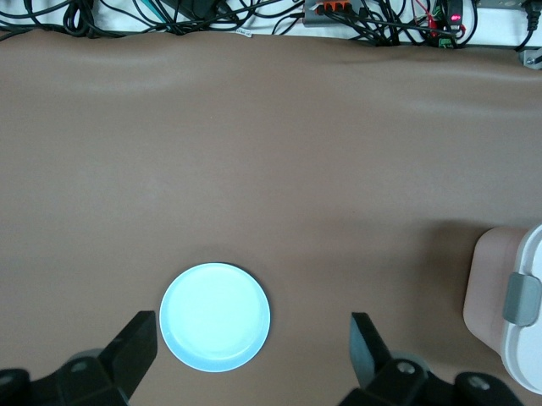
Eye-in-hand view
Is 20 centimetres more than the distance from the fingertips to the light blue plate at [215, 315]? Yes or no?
No.
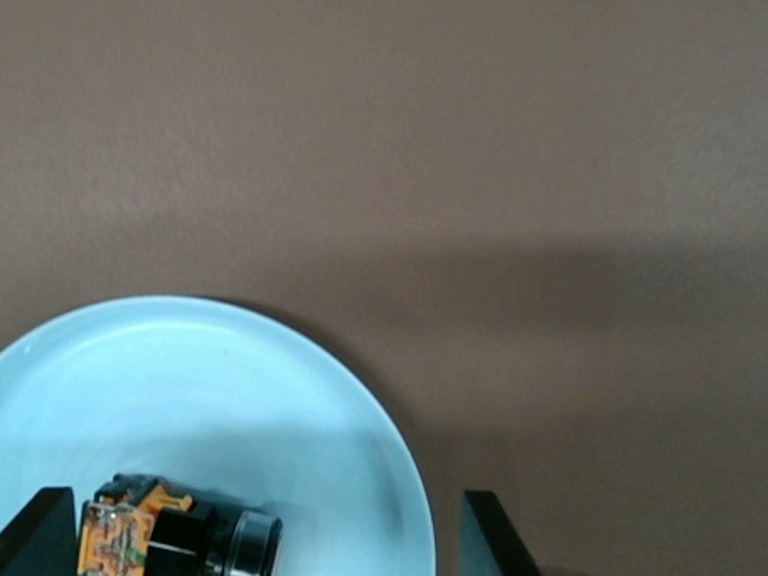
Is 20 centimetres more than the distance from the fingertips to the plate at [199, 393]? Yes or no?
Yes.
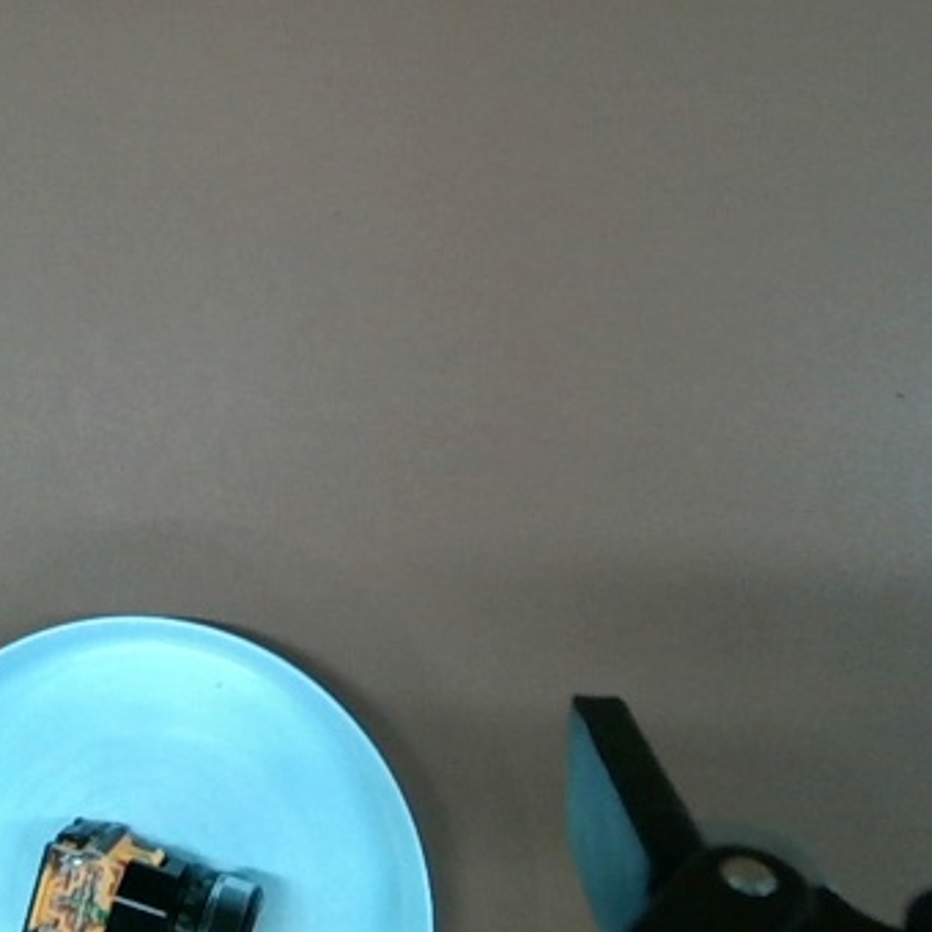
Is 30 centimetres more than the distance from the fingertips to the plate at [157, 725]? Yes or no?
Yes.
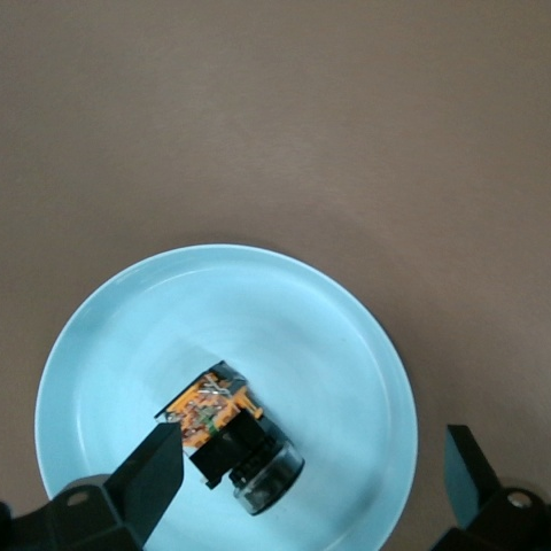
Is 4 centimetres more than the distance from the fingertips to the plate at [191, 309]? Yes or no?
No.
